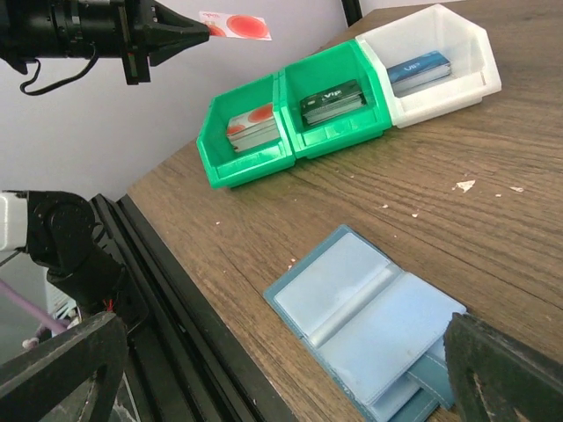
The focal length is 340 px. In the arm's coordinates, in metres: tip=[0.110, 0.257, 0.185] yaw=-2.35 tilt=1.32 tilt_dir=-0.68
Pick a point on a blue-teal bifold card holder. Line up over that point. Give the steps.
Blue-teal bifold card holder: pixel (372, 321)
Going straight down, the gripper lands: below the picture
Gap right in the picture ≈ 0.006 m
Gap up in the picture ≈ 0.092 m
Picture right, in the arm's axes = (cos(yaw), sin(yaw)) = (cos(-2.35), sin(-2.35)) = (-0.703, -0.711)
Picture up, in the arm's axes = (-sin(yaw), cos(yaw)) = (0.711, -0.703)
Move = gap right × picture right + gap up × picture up = 0.006 × (-0.703, -0.711) + 0.092 × (0.711, -0.703) = (0.061, -0.069) m
Goal = tip + move = (0.110, 0.257) + (0.061, -0.069) = (0.171, 0.188) m
Length of the move = √(0.061² + (-0.069)²) = 0.092 m
Lined up before moving (within 0.02 m)? 0.092 ≥ 0.02, so no
